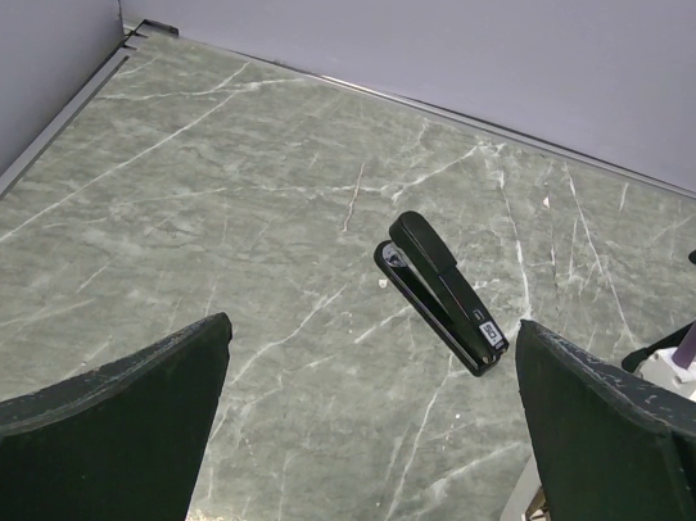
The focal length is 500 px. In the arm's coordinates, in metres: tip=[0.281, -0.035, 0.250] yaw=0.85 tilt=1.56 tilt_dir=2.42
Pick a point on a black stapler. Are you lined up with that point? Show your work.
Black stapler: pixel (416, 261)
Spot straight below the gripper: (277, 516)
Gap right in the image ≈ 0.083 m
Gap up in the image ≈ 0.199 m
Image right, in the arm's axes = (cos(yaw), sin(yaw)) = (cos(0.85), sin(0.85)) = (0.660, 0.751)
Image up, in the arm's axes = (-sin(yaw), cos(yaw)) = (-0.751, 0.660)
Move = gap right × image right + gap up × image up = 0.083 × (0.660, 0.751) + 0.199 × (-0.751, 0.660) = (-0.095, 0.194) m
Goal = tip + move = (0.281, -0.035) + (-0.095, 0.194) = (0.186, 0.159) m
Length of the move = √((-0.095)² + 0.194²) = 0.216 m
Lined up (within 0.02 m)? 0.216 ≥ 0.02, so no
